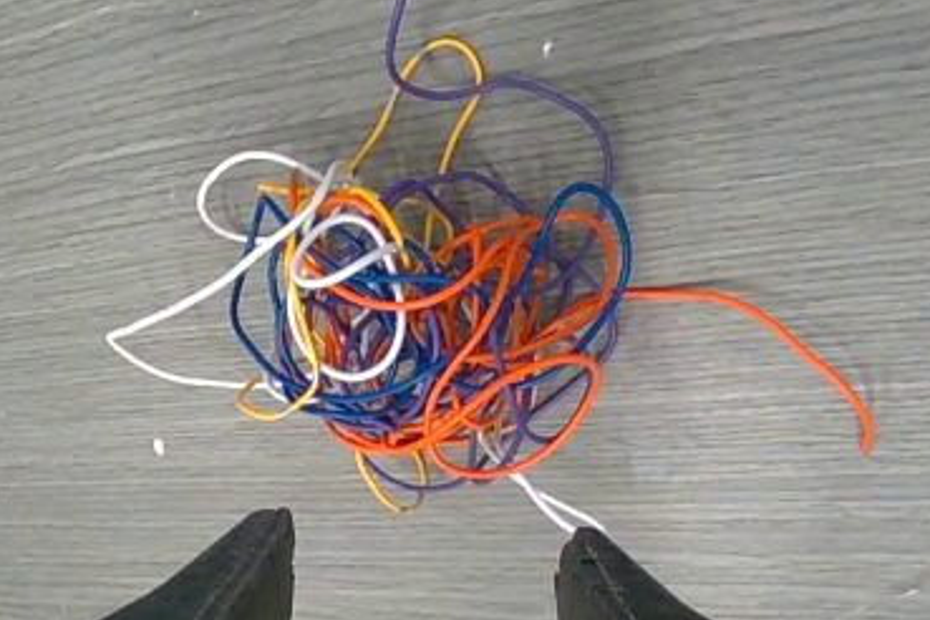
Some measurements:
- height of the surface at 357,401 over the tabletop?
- 1.9 inches
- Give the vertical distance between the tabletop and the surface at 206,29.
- 0.0 inches
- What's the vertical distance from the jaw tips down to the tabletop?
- 4.7 inches
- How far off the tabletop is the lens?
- 9.4 inches
